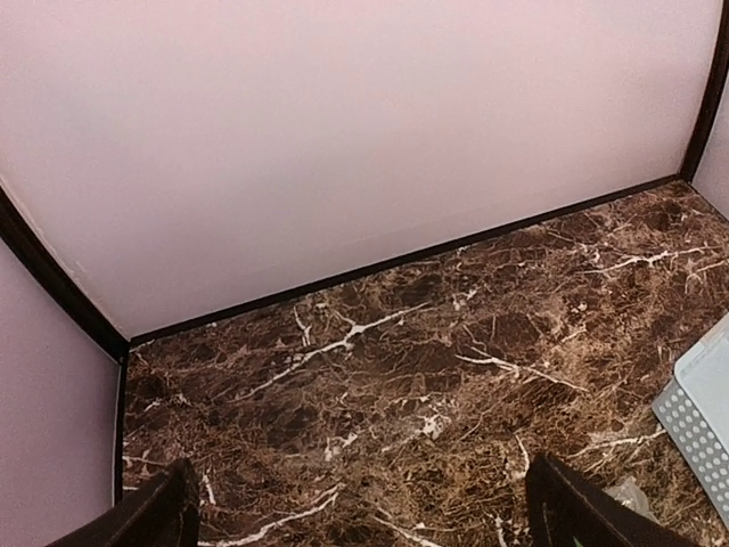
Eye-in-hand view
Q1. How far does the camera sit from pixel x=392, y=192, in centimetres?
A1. 52.0 cm.

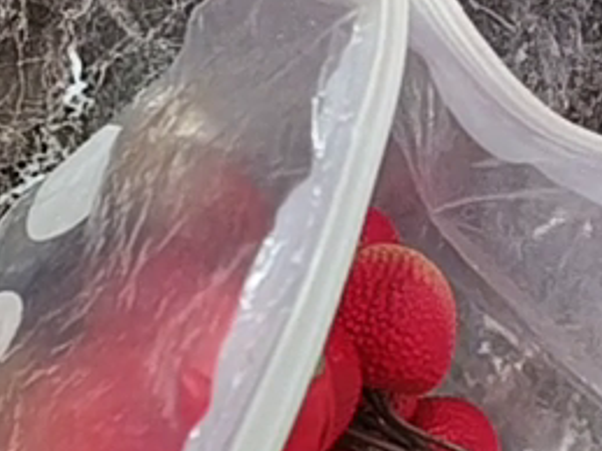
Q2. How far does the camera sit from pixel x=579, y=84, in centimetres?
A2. 44.2 cm.

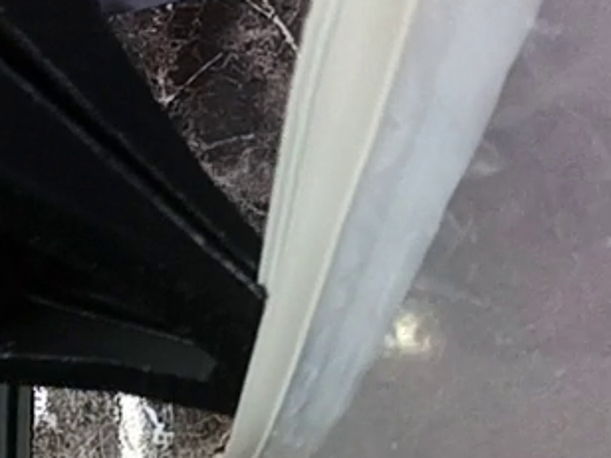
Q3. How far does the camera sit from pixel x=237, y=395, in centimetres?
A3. 9.7 cm.

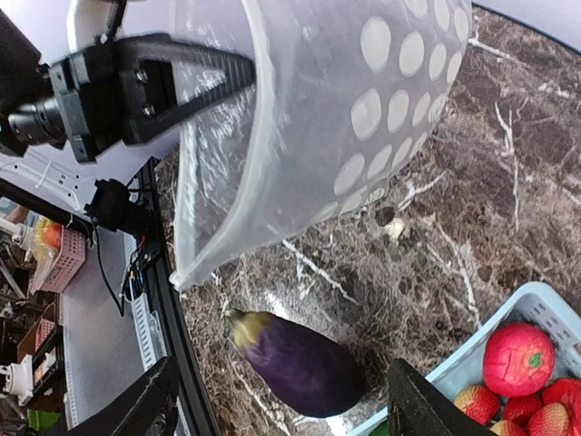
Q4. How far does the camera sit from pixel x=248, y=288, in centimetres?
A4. 40.9 cm.

